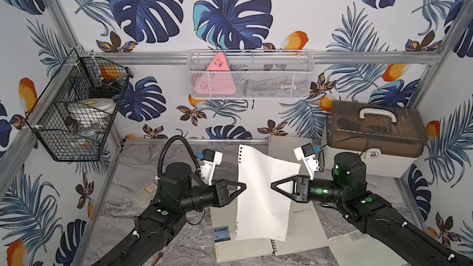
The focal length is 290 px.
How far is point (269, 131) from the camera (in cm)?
124.8
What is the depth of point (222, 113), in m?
1.17
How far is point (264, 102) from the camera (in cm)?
112.7
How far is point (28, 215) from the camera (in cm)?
74.5
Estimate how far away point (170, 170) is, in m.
0.63
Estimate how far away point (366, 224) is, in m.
0.59
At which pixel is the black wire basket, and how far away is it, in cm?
(74, 119), 83.6 cm
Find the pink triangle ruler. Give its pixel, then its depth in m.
(209, 82), 0.892 m
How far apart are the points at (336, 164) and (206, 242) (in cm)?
51.3
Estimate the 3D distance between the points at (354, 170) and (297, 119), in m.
0.62
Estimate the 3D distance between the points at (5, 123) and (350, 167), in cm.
79.4
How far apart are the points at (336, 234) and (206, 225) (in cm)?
44.2
